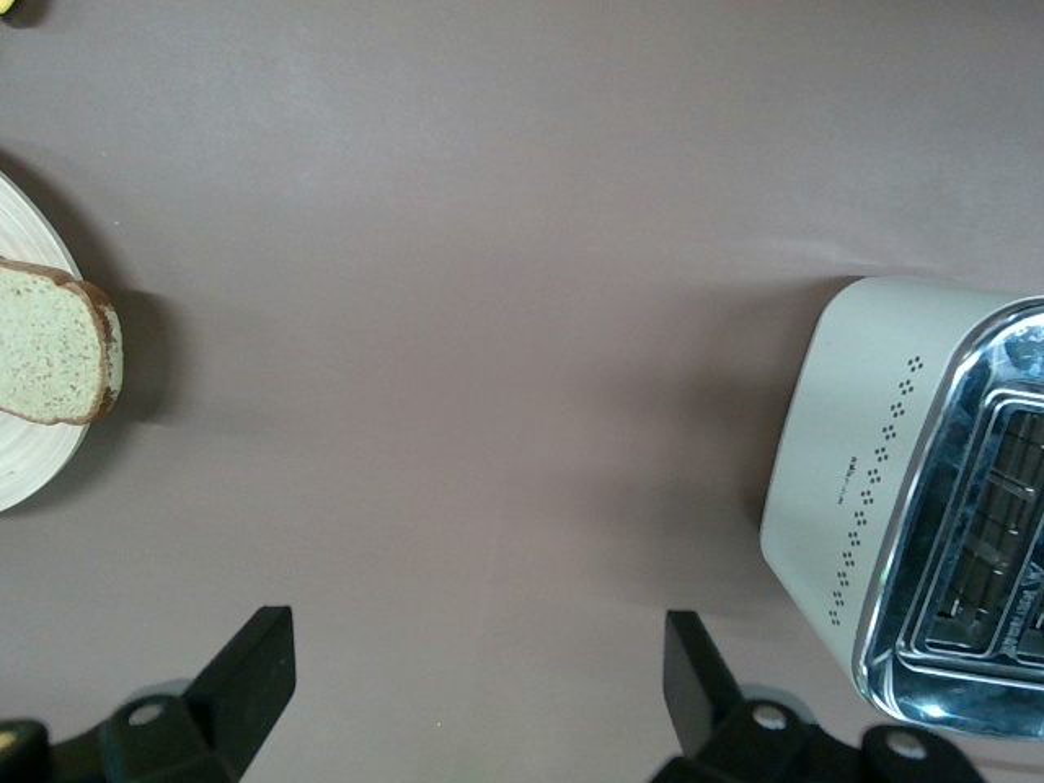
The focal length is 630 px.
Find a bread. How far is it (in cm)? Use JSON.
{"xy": [59, 325], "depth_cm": 43.4}
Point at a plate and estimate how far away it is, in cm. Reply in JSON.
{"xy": [35, 449], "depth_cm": 47.4}
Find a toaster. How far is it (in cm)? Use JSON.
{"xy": [904, 537], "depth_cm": 32.8}
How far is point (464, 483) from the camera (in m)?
0.51
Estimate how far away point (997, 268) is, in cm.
46.5
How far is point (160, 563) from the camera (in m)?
0.53
